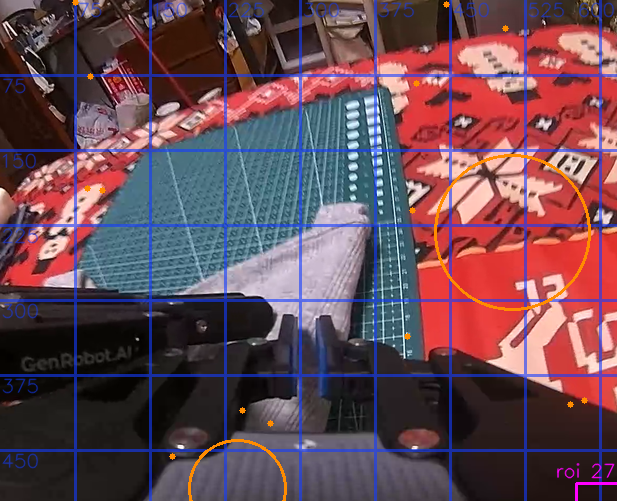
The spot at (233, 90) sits 1744 millimeters from the camera.
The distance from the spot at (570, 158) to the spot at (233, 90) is 1760 millimeters.
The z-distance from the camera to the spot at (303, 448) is 54 millimeters.
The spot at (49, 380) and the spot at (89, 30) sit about 2533 millimeters from each other.
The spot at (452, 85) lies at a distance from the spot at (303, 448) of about 362 millimeters.
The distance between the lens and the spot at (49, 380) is 80 millimeters.
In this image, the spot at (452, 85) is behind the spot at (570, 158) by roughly 108 millimeters.
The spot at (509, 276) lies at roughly 187 millimeters from the camera.
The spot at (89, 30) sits 1822 millimeters from the camera.
